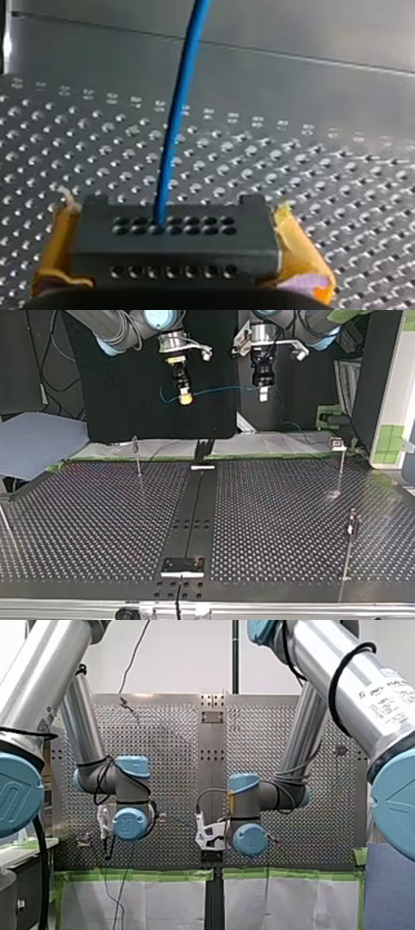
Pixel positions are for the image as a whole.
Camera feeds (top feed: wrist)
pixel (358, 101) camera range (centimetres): 45
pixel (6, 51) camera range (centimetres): 45
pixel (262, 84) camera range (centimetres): 45
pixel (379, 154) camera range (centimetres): 47
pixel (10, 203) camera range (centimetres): 49
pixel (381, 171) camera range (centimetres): 47
